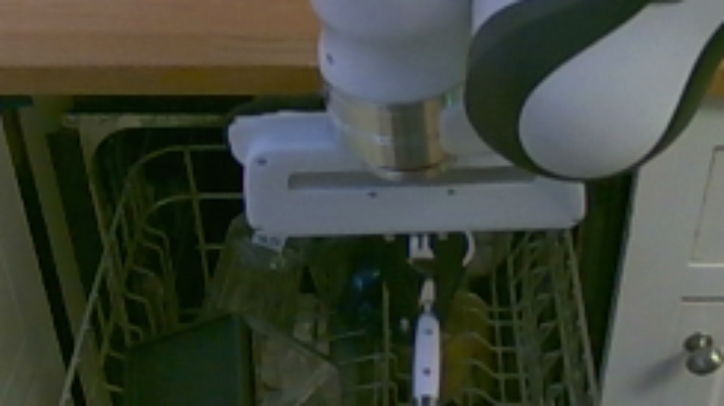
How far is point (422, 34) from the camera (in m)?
0.576
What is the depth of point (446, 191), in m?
0.679
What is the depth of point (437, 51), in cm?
59.1
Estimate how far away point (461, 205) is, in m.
0.686
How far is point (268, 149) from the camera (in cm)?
66.5
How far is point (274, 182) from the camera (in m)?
0.682
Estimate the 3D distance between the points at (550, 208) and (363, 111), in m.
0.139
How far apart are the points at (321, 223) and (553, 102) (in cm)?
24.6
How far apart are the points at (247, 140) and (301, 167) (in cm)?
3.4
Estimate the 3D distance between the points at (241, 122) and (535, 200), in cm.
17.4
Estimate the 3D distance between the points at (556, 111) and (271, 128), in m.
0.223
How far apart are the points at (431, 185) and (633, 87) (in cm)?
20.9
